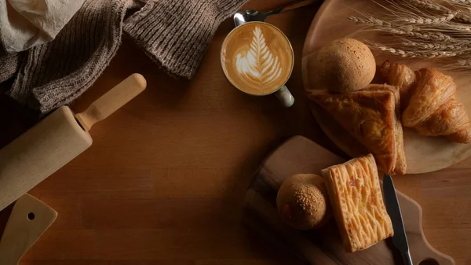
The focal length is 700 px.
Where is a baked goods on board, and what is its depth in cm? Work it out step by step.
Pixel: (358, 203)
Endpoints: (348, 161), (368, 246)
Span in the image = sqrt((368 - 348)^2 + (246 - 161)^2) = 87 px
True span ≈ 10.8 cm
Depth = focal length * true span / span in the image = 700 * 10.8 / 87 = 86.9 cm
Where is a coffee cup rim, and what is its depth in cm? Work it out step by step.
Pixel: (282, 34)
Endpoints: (220, 47), (293, 66)
Span in the image = sqrt((293 - 220)^2 + (66 - 47)^2) = 75 px
True span ≈ 9.6 cm
Depth = focal length * true span / span in the image = 700 * 9.6 / 75 = 89.6 cm
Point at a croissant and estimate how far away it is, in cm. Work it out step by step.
Pixel: (399, 79)
Endpoints: (388, 60), (410, 98)
Span in the image = sqrt((410 - 388)^2 + (98 - 60)^2) = 44 px
True span ≈ 5.6 cm
Depth = focal length * true span / span in the image = 700 * 5.6 / 44 = 89.1 cm
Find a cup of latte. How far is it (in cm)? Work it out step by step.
Pixel: (258, 60)
Endpoints: (235, 28), (292, 104)
Span in the image = sqrt((292 - 235)^2 + (104 - 28)^2) = 95 px
True span ≈ 12.3 cm
Depth = focal length * true span / span in the image = 700 * 12.3 / 95 = 90.6 cm
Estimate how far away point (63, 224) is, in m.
0.905
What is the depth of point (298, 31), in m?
0.935
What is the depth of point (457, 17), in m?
0.924
